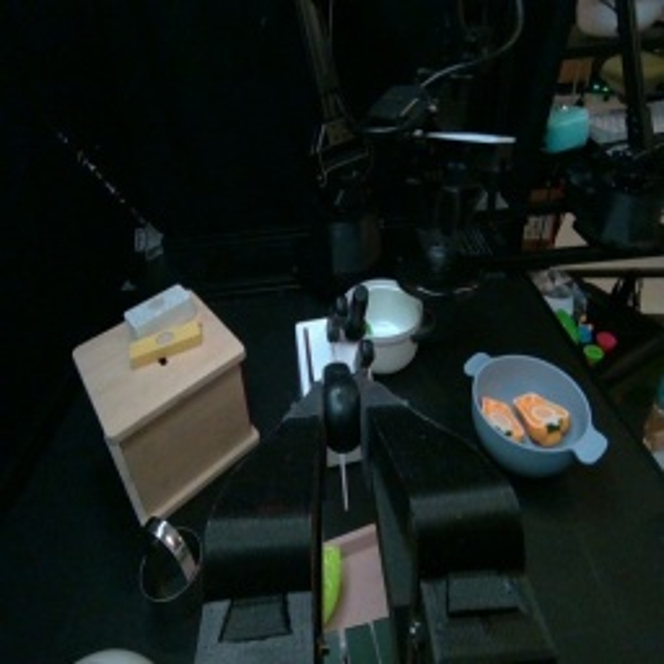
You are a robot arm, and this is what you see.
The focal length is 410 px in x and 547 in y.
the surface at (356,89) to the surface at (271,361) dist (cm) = 40.7
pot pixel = (390,317)
